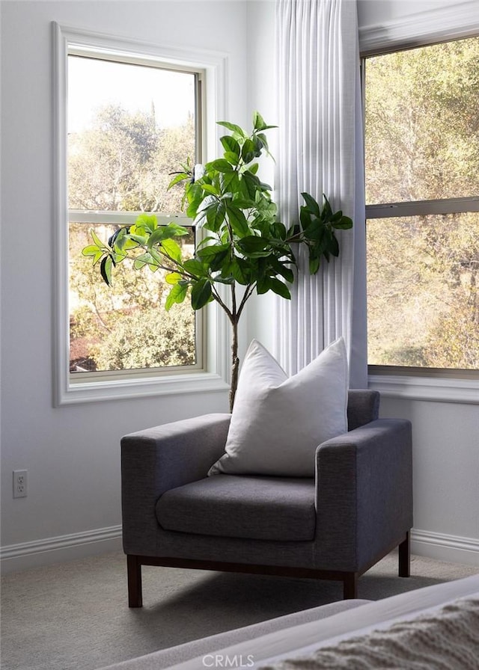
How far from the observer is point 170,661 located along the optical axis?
3.35 ft

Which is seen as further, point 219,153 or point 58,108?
point 219,153

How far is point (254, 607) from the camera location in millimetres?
2838

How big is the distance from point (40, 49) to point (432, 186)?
5.87ft

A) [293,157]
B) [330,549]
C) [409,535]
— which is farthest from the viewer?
[293,157]

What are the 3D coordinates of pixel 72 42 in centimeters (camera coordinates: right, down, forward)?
(-73, -128, 350)

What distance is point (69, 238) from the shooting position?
3631 mm

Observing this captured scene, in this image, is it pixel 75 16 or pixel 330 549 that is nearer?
pixel 330 549

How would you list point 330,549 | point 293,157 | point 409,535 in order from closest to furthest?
1. point 330,549
2. point 409,535
3. point 293,157

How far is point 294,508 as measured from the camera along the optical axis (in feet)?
8.52

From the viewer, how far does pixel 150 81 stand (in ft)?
12.8

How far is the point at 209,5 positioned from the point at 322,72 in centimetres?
74

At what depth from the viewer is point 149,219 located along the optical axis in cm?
355

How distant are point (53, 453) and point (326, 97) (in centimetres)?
201

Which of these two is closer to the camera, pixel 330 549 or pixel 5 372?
pixel 330 549

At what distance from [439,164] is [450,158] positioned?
53 mm

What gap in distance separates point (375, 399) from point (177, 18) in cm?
207

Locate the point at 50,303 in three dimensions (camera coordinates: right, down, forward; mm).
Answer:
(-813, -134, 3449)

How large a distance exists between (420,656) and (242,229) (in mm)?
2887

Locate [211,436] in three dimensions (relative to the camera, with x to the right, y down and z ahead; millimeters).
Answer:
(-109, 396, 3127)

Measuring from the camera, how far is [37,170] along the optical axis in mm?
3402

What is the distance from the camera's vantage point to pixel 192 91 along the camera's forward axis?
13.4ft

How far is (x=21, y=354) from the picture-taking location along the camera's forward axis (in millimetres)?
3352
